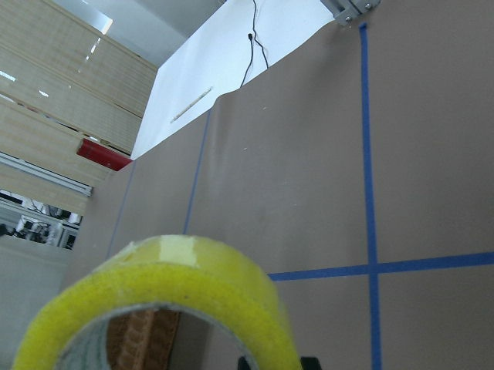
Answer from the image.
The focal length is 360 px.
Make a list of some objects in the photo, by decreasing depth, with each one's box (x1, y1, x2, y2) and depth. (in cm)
bamboo blind: [0, 49, 140, 153], 180.6 cm
bamboo blind: [0, 163, 88, 215], 168.6 cm
bamboo blind: [0, 99, 110, 186], 165.7 cm

